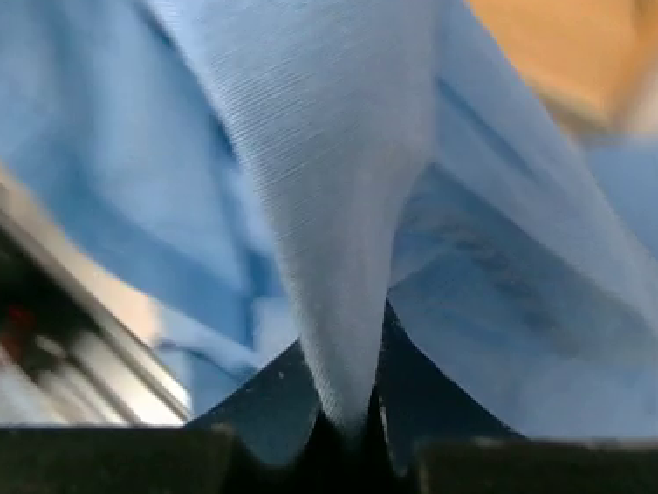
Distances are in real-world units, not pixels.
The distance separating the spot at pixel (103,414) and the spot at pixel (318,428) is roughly 20 inches.
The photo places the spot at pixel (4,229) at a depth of 26 inches.
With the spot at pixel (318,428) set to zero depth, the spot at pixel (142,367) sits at 19 inches.
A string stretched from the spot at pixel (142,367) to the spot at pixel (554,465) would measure 22 inches.
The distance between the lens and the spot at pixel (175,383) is 21 inches.
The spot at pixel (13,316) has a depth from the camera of 24 inches.
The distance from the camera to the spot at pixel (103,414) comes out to 22 inches.
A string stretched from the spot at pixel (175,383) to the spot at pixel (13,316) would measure 7 inches.
